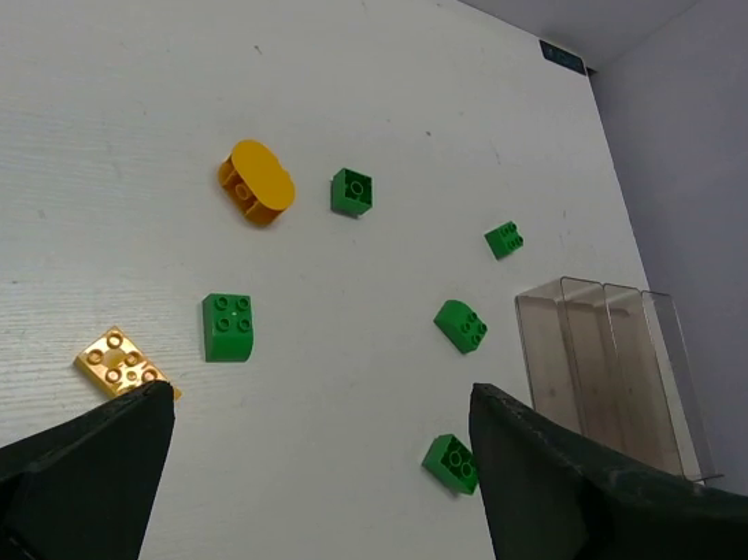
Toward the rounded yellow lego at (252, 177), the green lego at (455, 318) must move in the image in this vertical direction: up.
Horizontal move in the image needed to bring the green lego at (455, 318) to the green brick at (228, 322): left.
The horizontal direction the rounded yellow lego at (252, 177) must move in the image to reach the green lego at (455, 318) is right.
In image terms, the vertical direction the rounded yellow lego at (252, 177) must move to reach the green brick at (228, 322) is down.
